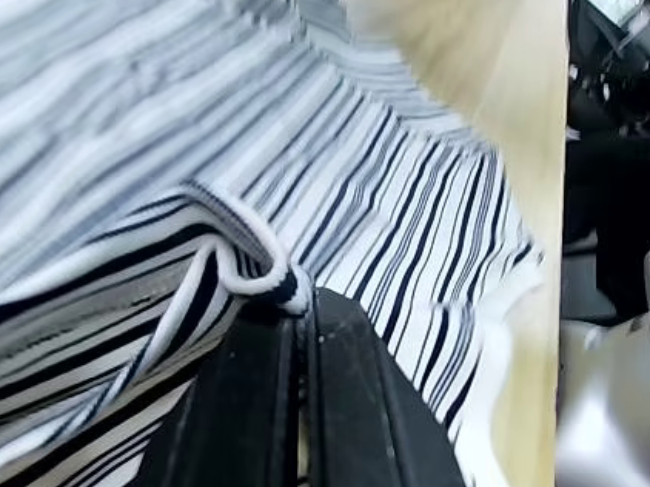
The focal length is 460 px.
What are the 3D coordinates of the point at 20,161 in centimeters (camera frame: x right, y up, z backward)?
(-9.4, 2.5, -14.5)

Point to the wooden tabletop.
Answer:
(475, 28)

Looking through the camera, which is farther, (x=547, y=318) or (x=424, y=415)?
(x=547, y=318)

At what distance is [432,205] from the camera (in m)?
0.258

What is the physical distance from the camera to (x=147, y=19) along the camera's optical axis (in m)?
0.217

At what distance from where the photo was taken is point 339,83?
281mm

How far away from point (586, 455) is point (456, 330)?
0.087 meters

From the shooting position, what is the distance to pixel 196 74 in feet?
0.703

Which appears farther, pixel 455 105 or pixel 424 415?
pixel 455 105

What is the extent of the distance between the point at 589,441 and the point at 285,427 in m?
0.214

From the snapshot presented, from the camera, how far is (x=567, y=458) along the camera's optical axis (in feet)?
0.710

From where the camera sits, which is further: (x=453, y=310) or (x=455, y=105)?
(x=455, y=105)

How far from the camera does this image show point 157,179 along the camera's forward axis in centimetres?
16.9

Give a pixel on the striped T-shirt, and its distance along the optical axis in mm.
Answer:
[37,67], 170 mm

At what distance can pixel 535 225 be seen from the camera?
0.312m

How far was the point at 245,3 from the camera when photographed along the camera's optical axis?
273 millimetres

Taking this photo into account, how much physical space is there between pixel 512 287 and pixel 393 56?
0.623 ft

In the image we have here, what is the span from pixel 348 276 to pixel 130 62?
12.5cm

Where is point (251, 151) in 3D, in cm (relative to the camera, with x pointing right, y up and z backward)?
(-3.2, 4.0, -20.6)
